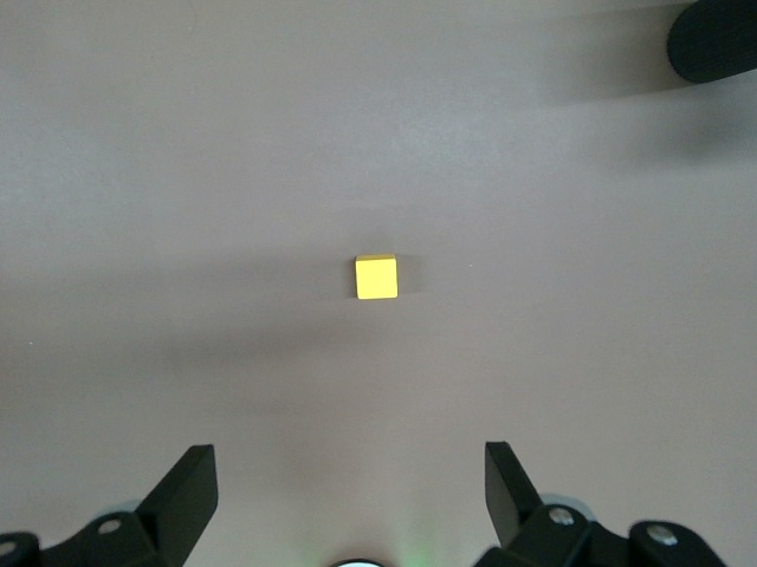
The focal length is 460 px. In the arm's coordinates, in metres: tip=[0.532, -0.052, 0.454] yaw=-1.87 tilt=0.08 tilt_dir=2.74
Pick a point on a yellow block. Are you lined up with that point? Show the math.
Yellow block: at (374, 271)
Spot straight below the gripper: (371, 271)
Error right in the picture ~ 0.003 m
Error up in the picture ~ 0.000 m
Picture right, in the arm's axes = (cos(yaw), sin(yaw)) = (cos(-1.87), sin(-1.87)) = (-0.295, -0.956)
Picture up, in the arm's axes = (-sin(yaw), cos(yaw)) = (0.956, -0.295)
Move = error right * picture right + error up * picture up = 0.003 * (-0.295, -0.956) + 0.000 * (0.956, -0.295) = (-0.001, -0.003) m
New position = tip + move = (0.532, -0.052) + (-0.001, -0.003) = (0.531, -0.055) m
Distance to move = sqrt((-0.001)**2 + (-0.003)**2) = 0.003 m
Lined up (within 0.02 m)? 0.003 < 0.02, so yes
